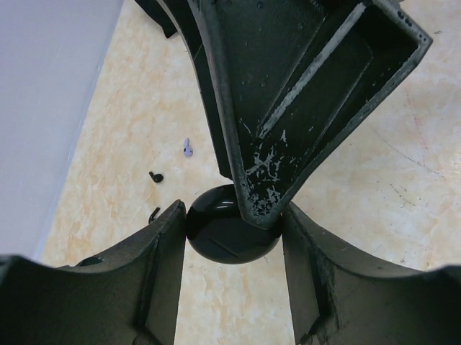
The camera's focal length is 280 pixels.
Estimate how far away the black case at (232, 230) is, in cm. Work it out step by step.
True span ≈ 4.4 cm
Opposite edges: (192, 203), (266, 254)
Span in the image = √((266 − 192)² + (254 − 203)²) = 90 px
Distance = focal length × true span / span in the image = 280 × 4.4 / 90 = 13.7 cm
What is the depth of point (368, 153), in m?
0.326
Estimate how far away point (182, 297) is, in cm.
39.5
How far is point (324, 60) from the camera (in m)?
0.084
